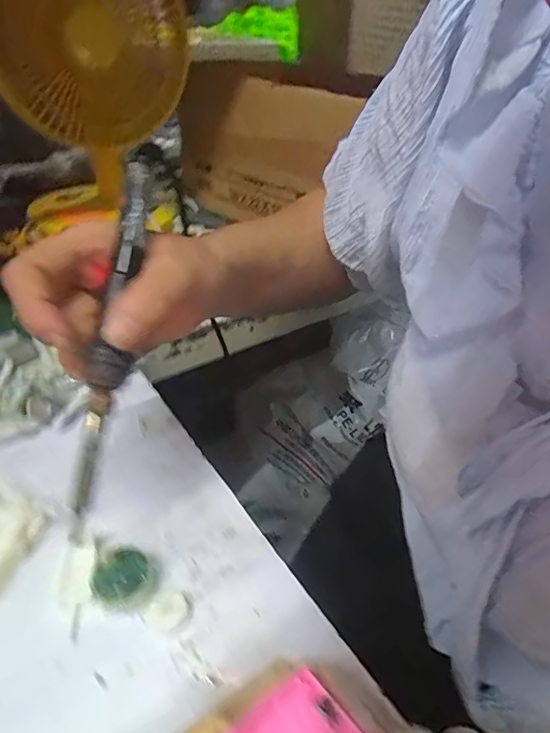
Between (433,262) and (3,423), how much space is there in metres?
0.33

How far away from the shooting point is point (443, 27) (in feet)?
0.71

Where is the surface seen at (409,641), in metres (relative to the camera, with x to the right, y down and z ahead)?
(0.111, 0.228, 0.403)

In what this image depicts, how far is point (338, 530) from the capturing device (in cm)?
46.9

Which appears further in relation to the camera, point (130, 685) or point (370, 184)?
point (370, 184)

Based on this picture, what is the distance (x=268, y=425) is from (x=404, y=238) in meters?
0.63

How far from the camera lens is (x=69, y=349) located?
0.698 feet

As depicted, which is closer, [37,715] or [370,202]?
[37,715]

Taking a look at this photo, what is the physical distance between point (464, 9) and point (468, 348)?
151 millimetres

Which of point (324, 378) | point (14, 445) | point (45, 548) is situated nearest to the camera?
point (45, 548)

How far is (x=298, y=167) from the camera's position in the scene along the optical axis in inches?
26.79

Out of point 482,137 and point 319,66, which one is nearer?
point 482,137

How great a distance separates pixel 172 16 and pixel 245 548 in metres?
0.61

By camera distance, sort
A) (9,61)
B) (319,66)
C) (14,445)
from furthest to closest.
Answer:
1. (319,66)
2. (9,61)
3. (14,445)

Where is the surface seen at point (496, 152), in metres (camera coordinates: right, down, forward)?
(0.086, -0.083, 0.188)

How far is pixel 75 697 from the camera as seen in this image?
23.6cm

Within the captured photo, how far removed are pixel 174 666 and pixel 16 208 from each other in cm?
62.9

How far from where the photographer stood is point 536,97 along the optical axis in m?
0.19

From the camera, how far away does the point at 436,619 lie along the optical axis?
0.29 m

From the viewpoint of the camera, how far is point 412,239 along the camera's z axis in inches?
10.03

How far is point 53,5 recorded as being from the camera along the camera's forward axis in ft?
1.60

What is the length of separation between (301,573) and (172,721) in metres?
0.23

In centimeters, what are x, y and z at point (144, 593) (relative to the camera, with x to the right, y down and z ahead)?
(-7.2, 12.6, 26.9)
